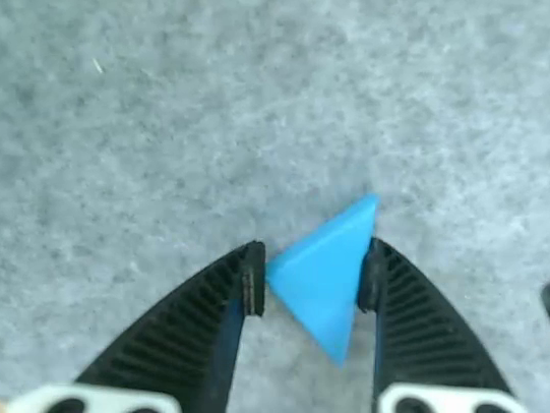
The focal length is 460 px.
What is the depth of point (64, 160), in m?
0.118
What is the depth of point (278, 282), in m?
0.111
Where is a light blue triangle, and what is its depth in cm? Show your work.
Pixel: (313, 276)
Edges: (270, 261), (359, 280)
Apparent span = sqrt((359 - 270)^2 + (280 - 261)^2) = 91 px
Actual span: about 2.2 cm
Distance = focal length * actual span / apparent span = 460 * 2.2 / 91 = 11.1 cm
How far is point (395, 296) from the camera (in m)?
0.100
